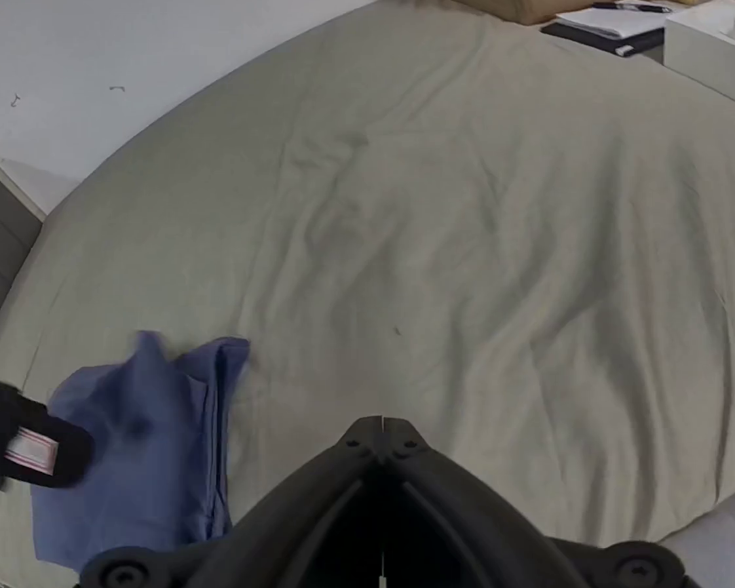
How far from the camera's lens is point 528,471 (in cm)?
17.3

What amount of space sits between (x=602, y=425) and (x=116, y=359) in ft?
1.463

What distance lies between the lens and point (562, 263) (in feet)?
0.751

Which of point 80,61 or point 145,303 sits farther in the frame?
point 80,61

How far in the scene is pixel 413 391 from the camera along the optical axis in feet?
0.733

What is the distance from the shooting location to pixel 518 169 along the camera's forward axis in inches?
11.39

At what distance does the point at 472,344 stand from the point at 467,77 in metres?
0.356

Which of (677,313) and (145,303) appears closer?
(677,313)

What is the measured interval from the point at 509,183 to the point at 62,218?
118.5cm

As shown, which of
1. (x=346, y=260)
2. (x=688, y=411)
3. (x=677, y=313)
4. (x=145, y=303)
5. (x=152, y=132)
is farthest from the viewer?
(x=152, y=132)

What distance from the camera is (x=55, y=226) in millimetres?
856

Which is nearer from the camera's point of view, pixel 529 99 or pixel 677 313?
pixel 677 313

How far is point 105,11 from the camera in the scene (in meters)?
0.674

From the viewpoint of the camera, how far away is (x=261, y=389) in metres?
0.266

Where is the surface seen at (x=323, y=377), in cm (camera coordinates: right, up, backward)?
(-3.0, -5.8, -25.2)

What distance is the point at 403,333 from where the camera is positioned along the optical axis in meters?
0.248

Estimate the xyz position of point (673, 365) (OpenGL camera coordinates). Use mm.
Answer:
(173, -44, -164)

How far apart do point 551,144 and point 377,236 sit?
0.180 meters

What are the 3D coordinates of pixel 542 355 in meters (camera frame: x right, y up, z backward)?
(0.103, -0.038, -0.203)

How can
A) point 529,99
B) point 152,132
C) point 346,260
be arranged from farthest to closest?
point 152,132 → point 529,99 → point 346,260

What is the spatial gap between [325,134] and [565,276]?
1.119 feet

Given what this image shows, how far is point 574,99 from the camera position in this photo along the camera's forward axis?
1.029 feet

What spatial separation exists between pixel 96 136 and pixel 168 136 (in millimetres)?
485
